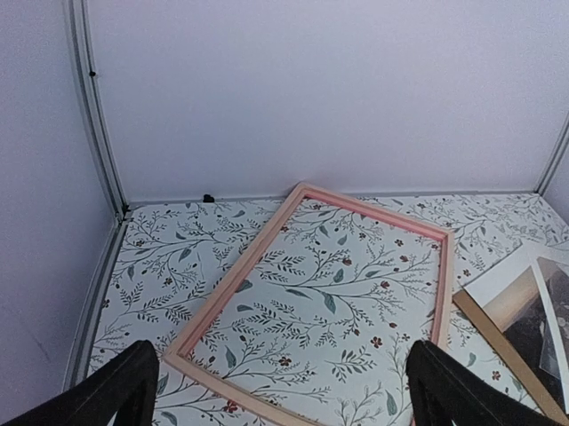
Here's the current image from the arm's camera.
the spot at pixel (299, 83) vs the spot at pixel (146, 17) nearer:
The spot at pixel (146, 17).
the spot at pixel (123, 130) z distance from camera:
499 mm.
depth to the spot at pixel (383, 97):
520 mm.
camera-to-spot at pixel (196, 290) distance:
429 mm.
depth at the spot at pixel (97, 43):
386 mm.
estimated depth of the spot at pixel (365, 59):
470 mm.
